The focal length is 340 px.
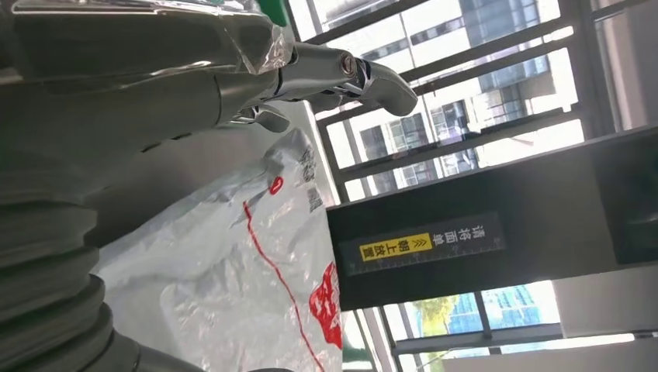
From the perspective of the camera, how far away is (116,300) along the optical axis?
18.7 cm

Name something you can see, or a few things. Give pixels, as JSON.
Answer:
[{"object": "package", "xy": [233, 287]}]
